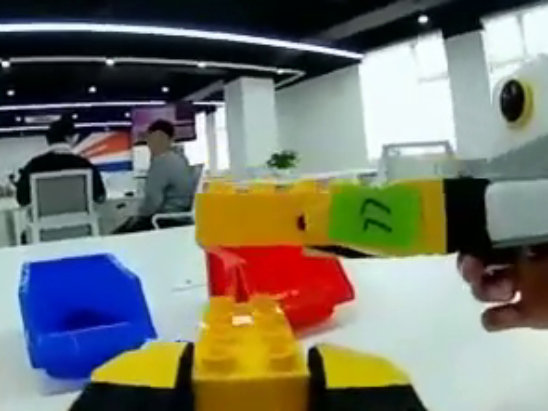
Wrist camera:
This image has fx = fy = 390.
Question: What's the camera's distance to the single yellow block at (x=238, y=216)? Answer in m.
Answer: 0.14

Question: how much farther is pixel (x=186, y=62) compared to pixel (x=415, y=209)
Answer in m.
Answer: 4.87

Question: As seen in the photo, which lies farther from the camera: pixel (x=203, y=45) or pixel (x=376, y=369)?
Answer: pixel (x=203, y=45)

Question: Determine whether pixel (x=365, y=114) is located at a distance greater than 3 meters from the camera.
Answer: Yep.

Question: From pixel (x=203, y=45), how far is the single yellow block at (x=238, y=216)? Answer in m.
Answer: 5.18

